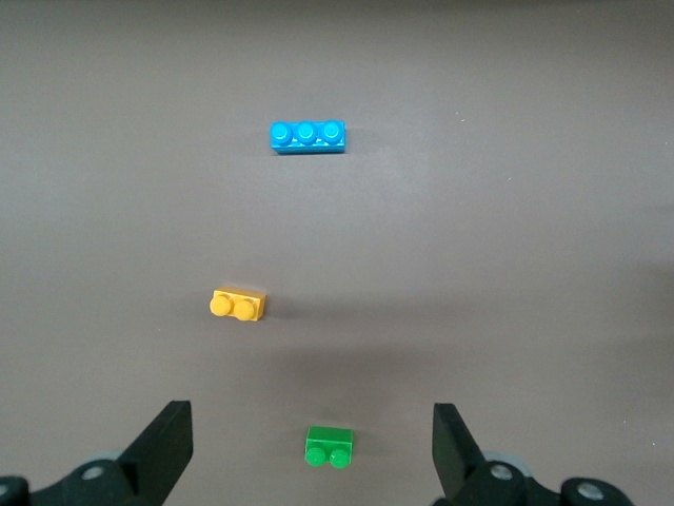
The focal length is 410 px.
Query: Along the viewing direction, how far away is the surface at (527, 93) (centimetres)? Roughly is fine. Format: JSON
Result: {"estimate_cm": 54}
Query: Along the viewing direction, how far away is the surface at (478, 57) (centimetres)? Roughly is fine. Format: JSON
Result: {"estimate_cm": 54}
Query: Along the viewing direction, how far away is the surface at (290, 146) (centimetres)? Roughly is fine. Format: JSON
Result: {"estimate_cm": 52}
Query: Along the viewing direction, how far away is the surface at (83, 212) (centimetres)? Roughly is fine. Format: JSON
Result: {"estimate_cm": 57}
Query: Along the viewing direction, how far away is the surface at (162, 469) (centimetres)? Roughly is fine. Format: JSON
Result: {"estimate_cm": 13}
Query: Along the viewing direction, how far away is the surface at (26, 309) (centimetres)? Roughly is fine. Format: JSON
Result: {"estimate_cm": 58}
